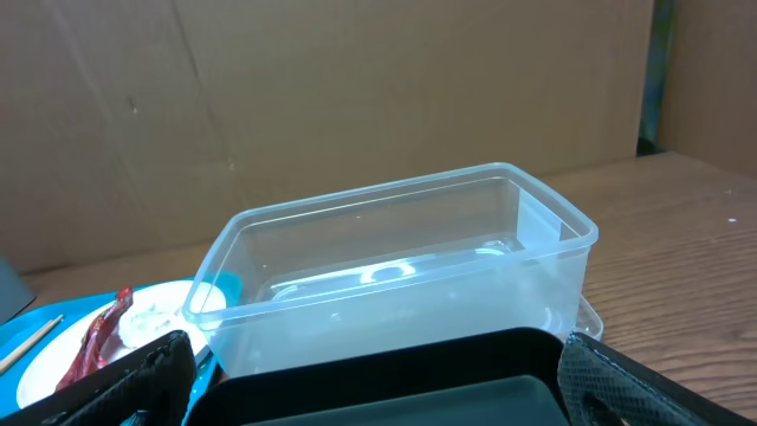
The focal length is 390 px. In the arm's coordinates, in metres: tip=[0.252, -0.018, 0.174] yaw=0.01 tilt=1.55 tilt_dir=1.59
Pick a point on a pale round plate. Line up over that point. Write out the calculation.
Pale round plate: pixel (45, 370)
Going straight down, the gripper lands: below the image
Offset right in the image ≈ -0.356 m
Offset up in the image ≈ 0.192 m
Image right, in the arm's axes = (cos(yaw), sin(yaw)) = (cos(0.01), sin(0.01)) = (1.000, 0.010)
Image up, in the arm's axes = (-sin(yaw), cos(yaw)) = (-0.010, 1.000)
Move = offset right · image right + offset up · image up = -0.356 · (1.000, 0.010) + 0.192 · (-0.010, 1.000) = (-0.358, 0.188) m
Goal = tip + move = (0.252, -0.018) + (-0.358, 0.188) = (-0.106, 0.170) m
Length of the move = √((-0.358)² + 0.188²) = 0.404 m
Lined up before the move (within 0.02 m)? 0.404 ≥ 0.02, so no
